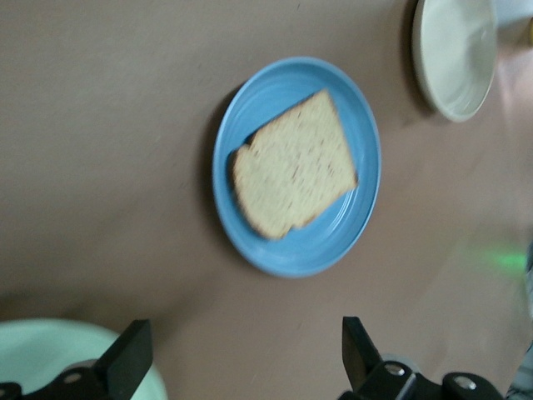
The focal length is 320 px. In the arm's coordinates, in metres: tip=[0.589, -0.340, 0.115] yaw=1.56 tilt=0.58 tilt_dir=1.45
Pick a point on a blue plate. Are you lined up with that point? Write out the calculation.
Blue plate: pixel (310, 249)
Where the gripper would land: (175, 261)
Error right in the image ≈ 0.135 m
Error up in the image ≈ -0.011 m, after correcting for the viewing angle (in raw pixels, the point is above the landing spot)
Image right, in the arm's axes = (cos(yaw), sin(yaw)) = (cos(1.56), sin(1.56)) = (0.011, 1.000)
Image up, in the arm's axes = (-sin(yaw), cos(yaw)) = (-1.000, 0.011)
Move = error right × image right + error up × image up = 0.135 × (0.011, 1.000) + (-0.011) × (-1.000, 0.011) = (0.012, 0.135) m
Goal = tip + move = (0.589, -0.340) + (0.012, 0.135) = (0.601, -0.205) m
Distance to move = √(0.012² + 0.135²) = 0.136 m
Lined up (within 0.02 m)? 0.136 ≥ 0.02, so no
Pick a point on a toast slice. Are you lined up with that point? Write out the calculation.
Toast slice: pixel (295, 167)
Where the gripper would land: (175, 261)
Error right in the image ≈ 0.114 m
Error up in the image ≈ 0.074 m
Image right, in the arm's axes = (cos(yaw), sin(yaw)) = (cos(1.56), sin(1.56)) = (0.011, 1.000)
Image up, in the arm's axes = (-sin(yaw), cos(yaw)) = (-1.000, 0.011)
Move = error right × image right + error up × image up = 0.114 × (0.011, 1.000) + 0.074 × (-1.000, 0.011) = (-0.073, 0.115) m
Goal = tip + move = (0.589, -0.340) + (-0.073, 0.115) = (0.516, -0.225) m
Distance to move = √((-0.073)² + 0.115²) = 0.136 m
Lined up (within 0.02 m)? 0.136 ≥ 0.02, so no
